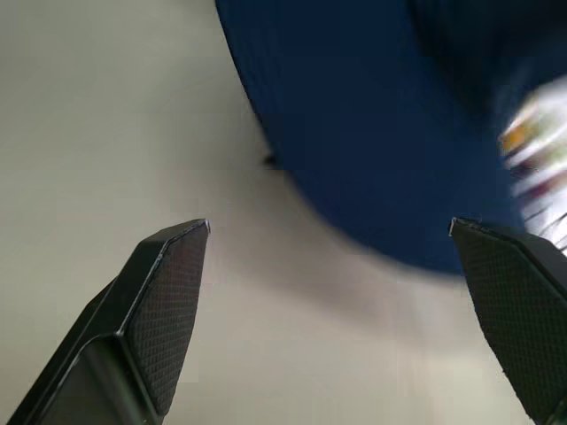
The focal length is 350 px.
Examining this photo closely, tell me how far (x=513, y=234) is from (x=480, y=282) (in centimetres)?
1.7

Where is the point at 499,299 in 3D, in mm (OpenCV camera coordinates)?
(51, 20, 80)

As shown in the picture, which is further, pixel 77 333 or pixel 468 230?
pixel 468 230

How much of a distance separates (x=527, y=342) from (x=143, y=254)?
0.081 metres

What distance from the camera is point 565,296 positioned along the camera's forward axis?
61mm

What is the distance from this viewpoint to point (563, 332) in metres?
0.062

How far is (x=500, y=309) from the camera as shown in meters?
0.080

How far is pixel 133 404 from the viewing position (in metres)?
0.065

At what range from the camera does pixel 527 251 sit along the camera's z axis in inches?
2.84

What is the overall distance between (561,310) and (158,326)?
0.245 feet

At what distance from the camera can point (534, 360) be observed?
0.069 m

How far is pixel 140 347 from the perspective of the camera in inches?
2.46

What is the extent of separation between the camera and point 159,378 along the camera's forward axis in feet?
0.228

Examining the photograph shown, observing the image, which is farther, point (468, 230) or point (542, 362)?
point (468, 230)

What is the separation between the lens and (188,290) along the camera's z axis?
0.282 feet

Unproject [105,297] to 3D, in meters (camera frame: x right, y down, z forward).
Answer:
(-0.031, 0.016, 0.063)

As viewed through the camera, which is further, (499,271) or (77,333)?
(499,271)

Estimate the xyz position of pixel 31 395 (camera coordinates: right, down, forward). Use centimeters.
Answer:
(-3.8, 2.8, 5.3)

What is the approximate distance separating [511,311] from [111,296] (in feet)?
0.271

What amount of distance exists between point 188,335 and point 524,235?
82 mm
